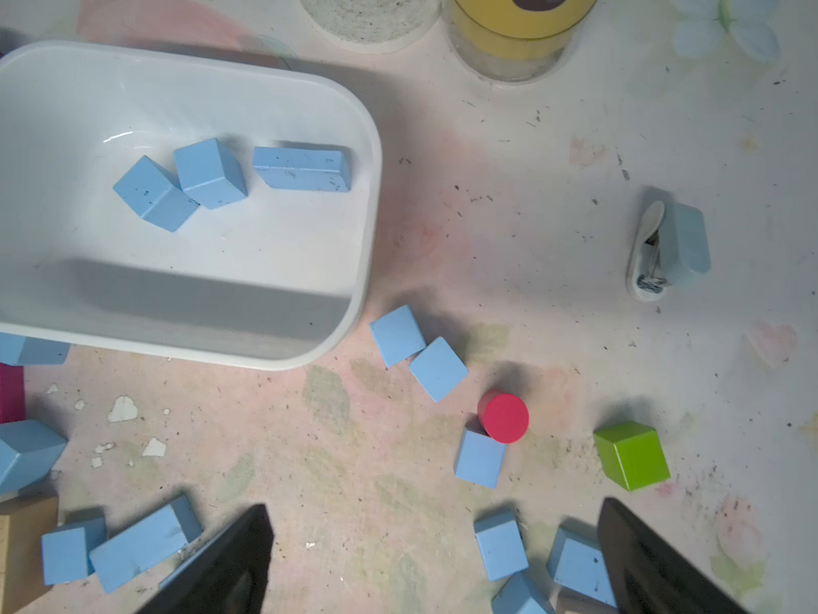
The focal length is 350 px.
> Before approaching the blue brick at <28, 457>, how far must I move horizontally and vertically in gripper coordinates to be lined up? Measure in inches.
left by 10.4 inches, down by 3.5 inches
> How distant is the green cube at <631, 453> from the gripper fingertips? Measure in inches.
7.4 inches
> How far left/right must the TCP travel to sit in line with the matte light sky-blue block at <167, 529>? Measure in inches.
left by 6.9 inches
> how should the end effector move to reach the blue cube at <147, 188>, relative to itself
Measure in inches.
left by 7.6 inches, up by 2.2 inches, forward by 7.2 inches
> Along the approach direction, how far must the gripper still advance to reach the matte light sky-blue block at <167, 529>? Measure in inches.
3.3 inches
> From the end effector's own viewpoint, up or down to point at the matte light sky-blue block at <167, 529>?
down
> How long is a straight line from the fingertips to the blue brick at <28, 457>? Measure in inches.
11.7 inches
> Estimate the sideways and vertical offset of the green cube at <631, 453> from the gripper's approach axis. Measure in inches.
right by 5.2 inches, down by 3.4 inches
